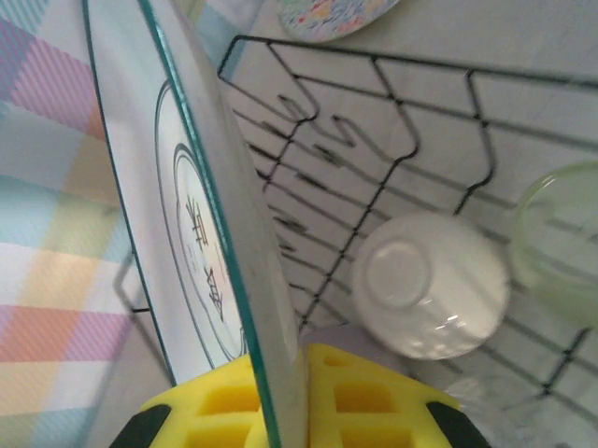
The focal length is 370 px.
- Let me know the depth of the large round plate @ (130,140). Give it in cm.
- approximately 18 centimeters
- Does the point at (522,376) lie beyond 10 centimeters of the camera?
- yes
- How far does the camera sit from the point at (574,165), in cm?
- approximately 16 centimeters
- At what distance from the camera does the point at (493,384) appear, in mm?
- approximately 272 millimeters
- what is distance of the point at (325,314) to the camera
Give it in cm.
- approximately 38 centimeters
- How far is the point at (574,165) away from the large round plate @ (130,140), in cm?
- approximately 20 centimeters
